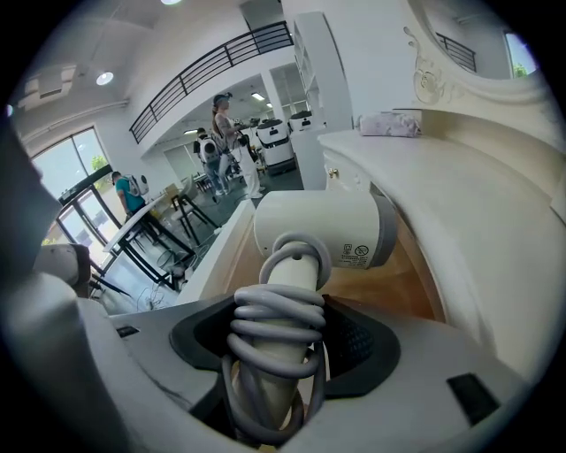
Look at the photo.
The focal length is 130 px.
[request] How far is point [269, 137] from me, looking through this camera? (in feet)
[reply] 7.5 ft
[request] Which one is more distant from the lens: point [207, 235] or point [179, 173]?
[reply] Point [179, 173]
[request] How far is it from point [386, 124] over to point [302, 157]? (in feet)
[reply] 3.5 ft
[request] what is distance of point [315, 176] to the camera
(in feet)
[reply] 4.4 ft
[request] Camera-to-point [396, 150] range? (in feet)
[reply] 0.6 ft
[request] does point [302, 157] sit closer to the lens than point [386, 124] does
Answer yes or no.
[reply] No
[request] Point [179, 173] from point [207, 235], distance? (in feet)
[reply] 16.8 ft
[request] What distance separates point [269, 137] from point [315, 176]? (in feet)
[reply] 5.3 ft
